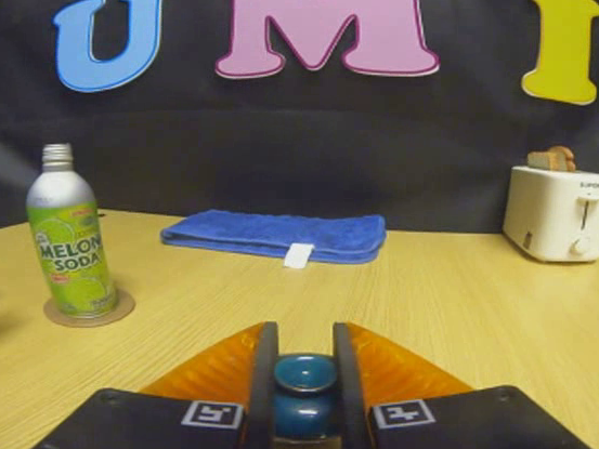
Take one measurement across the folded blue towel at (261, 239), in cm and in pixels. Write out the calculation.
Real size ~ 34.4 cm
Opposite edges: (160, 236), (382, 243)
Apparent size = sqrt((382 - 160)**2 + (243 - 236)**2) = 222 px
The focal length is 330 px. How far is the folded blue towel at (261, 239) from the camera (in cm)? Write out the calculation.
Depth = focal length * real size / apparent size = 330 * 34.4 / 222 = 51.1 cm
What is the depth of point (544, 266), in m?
0.378
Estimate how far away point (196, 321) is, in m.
0.268
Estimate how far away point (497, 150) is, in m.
0.489
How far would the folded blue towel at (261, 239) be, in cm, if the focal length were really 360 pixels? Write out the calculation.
Depth = focal length * real size / apparent size = 360 * 34.4 / 222 = 55.8 cm
